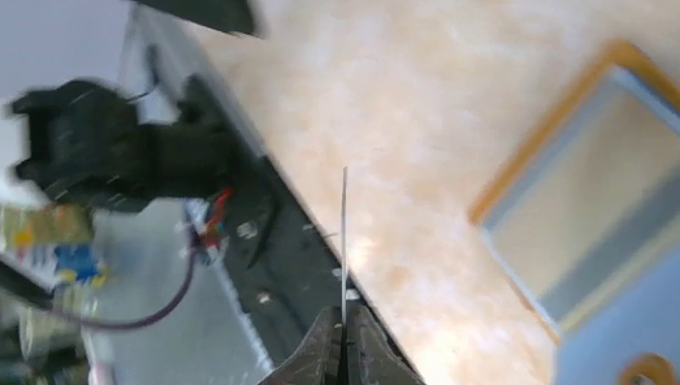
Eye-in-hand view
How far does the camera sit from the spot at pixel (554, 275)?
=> 0.229 m
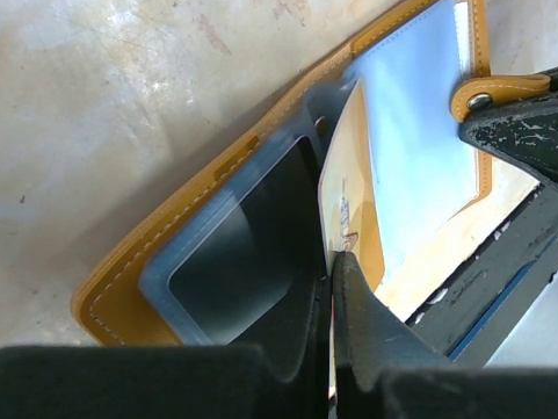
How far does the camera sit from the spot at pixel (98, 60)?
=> 0.103 m
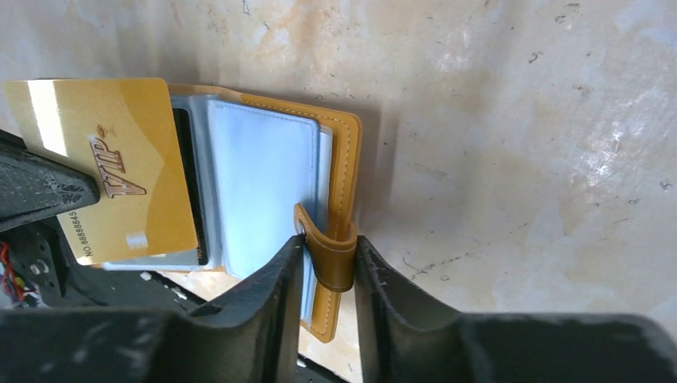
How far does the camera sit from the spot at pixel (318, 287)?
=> 0.149 m
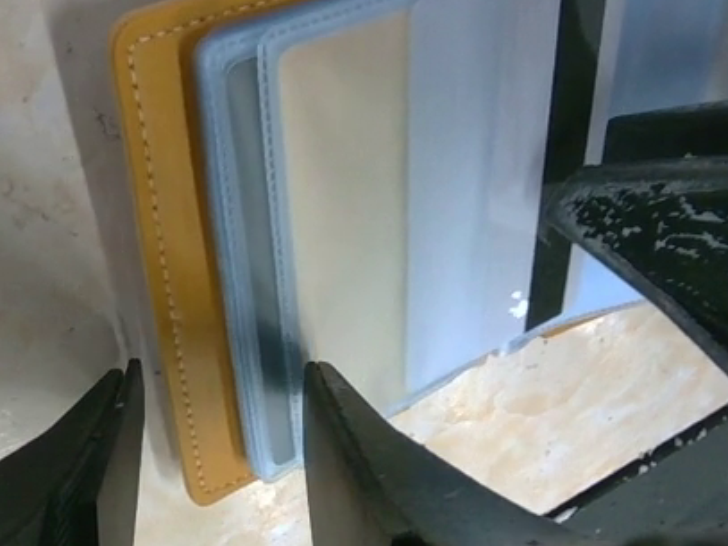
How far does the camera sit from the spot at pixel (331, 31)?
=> 0.133 m
